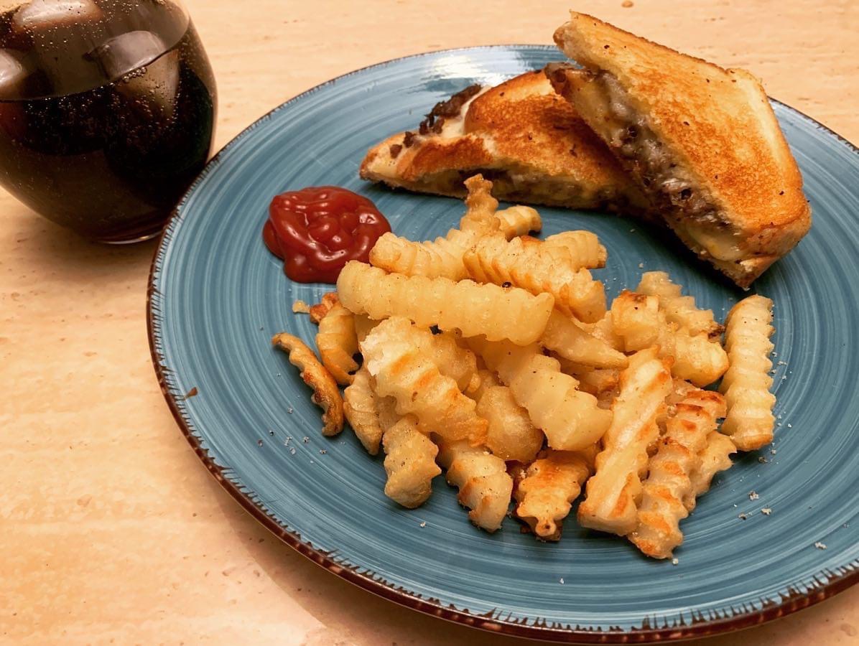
Query: How long is the pile of french fries near 538,378?
(A) 7 cm
(B) 2 cm
(C) 4 cm
(D) 15 cm
Result: (D) 15 cm
Query: Give me the width of the red ketchup near 321,231, please.
(A) 5 cm
(B) 42 cm
(C) 20 cm
(D) 10 cm
Result: (A) 5 cm
Query: Could you estimate how far the red ketchup near 321,231 is from the camera?
(A) 41 cm
(B) 6 cm
(C) 12 cm
(D) 22 cm
Result: (A) 41 cm
Query: Longest visible extent of the crinkle cut french fry near 445,303?
(A) 4 cm
(B) 6 cm
Result: (B) 6 cm
